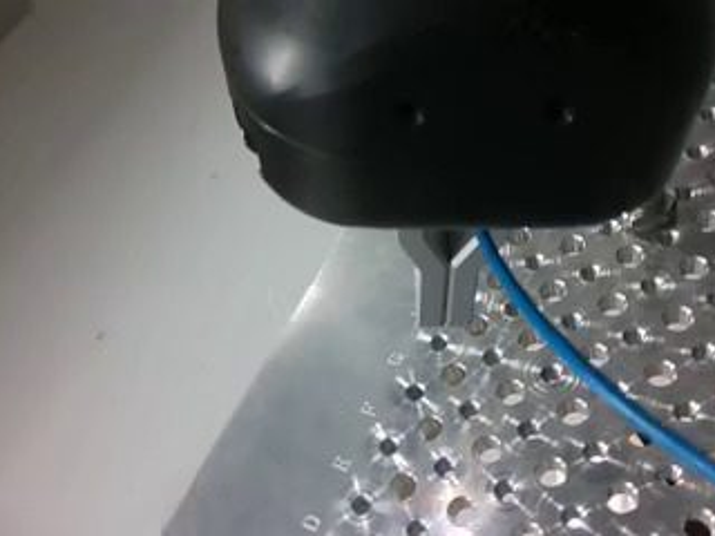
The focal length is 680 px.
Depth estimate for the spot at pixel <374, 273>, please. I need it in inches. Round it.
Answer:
~10 inches
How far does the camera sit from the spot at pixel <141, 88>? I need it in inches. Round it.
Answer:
~16 inches
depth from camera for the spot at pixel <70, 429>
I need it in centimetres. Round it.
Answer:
~27 centimetres
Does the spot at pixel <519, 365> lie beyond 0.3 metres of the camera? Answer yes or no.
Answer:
no
